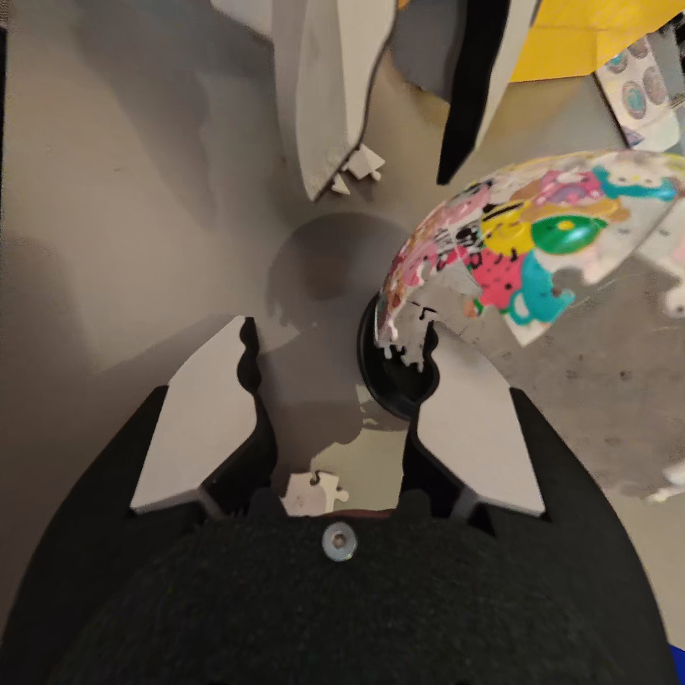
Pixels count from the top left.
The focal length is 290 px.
### Is the puzzle ball seen at [519, 252] nearer to the camera than the pale printed sheet seen at [645, 92], or the other way round?
the puzzle ball

### Please compare the spot at pixel [141, 305] and the spot at pixel [584, 181] and say which is nearer to the camera.
the spot at pixel [584, 181]

### What's the range from the camera to the spot at pixel [500, 13]?
3.9 inches

### Estimate the distance from the camera to the spot at pixel [132, 52].
5.4 inches

### depth from camera for the spot at pixel [259, 432]
2.8 inches

### Depth of the spot at pixel [334, 268] from the viewer?
6.7 inches

### What depth does the camera see the spot at pixel [102, 350] at?
4.7 inches

### Based on this photo, what's the distance between the puzzle ball seen at [519, 252] and the pale printed sheet seen at [645, 92]?
20.2 inches

